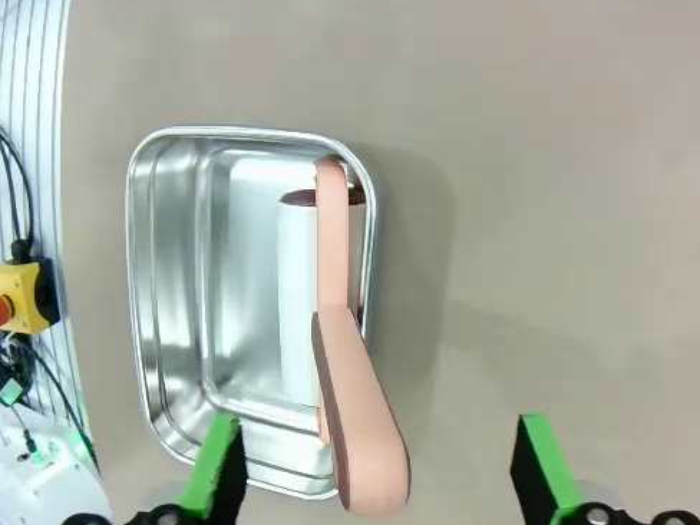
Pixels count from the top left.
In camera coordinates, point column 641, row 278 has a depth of 230 mm.
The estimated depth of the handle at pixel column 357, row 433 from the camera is 127 mm.
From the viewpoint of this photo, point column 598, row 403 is 252 mm away.
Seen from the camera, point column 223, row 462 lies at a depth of 114 mm.
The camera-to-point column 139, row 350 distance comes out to 263 mm.
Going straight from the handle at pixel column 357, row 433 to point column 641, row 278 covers 180 mm.
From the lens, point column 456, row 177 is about 248 mm away.
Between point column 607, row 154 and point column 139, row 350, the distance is 257 mm.
